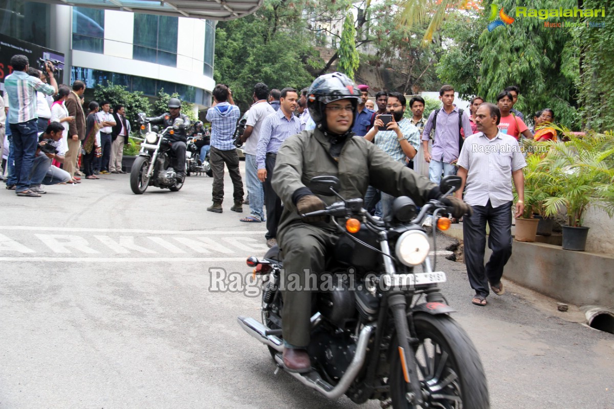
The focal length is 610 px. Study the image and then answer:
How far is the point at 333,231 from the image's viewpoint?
3588mm

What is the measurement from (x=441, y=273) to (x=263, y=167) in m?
5.19

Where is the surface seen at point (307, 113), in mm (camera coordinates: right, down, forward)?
(4, -1392, 9320)

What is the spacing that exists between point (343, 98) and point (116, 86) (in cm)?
1920

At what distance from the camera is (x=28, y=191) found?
34.1 ft

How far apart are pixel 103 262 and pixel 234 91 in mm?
35095

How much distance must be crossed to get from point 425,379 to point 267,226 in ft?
17.2

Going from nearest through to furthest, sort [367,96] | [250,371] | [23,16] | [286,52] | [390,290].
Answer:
1. [390,290]
2. [250,371]
3. [367,96]
4. [23,16]
5. [286,52]

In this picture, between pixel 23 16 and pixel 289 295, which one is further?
pixel 23 16

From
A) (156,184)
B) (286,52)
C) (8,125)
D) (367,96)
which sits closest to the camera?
(367,96)

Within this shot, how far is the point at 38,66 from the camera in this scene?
1789cm

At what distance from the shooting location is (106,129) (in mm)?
15578

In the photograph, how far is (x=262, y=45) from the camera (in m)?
41.4

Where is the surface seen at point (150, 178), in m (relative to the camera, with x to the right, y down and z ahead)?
(-3.21, -0.53, 12.44)

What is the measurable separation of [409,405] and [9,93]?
9.20 metres

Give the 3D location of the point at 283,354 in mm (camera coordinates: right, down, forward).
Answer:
(-135, 867, 3521)

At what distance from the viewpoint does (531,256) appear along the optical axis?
685 cm

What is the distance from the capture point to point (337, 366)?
3.28m

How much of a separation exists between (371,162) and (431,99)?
41.2 metres

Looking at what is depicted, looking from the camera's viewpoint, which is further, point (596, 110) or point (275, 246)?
point (596, 110)

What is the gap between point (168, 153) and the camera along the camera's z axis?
1259cm

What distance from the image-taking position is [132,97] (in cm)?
2159

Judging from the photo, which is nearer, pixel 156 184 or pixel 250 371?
pixel 250 371
